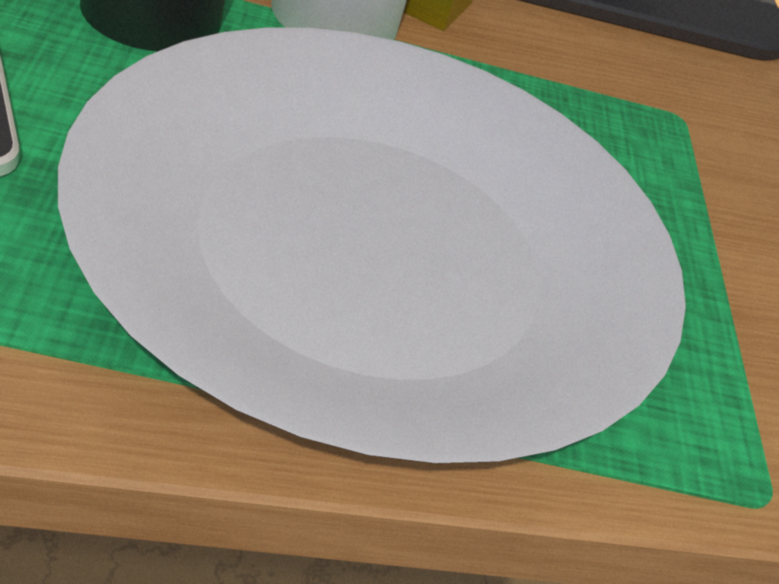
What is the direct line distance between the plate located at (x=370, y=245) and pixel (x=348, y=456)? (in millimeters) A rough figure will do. 91
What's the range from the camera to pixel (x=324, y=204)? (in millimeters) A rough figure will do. 397
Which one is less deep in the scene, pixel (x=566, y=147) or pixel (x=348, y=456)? pixel (x=348, y=456)
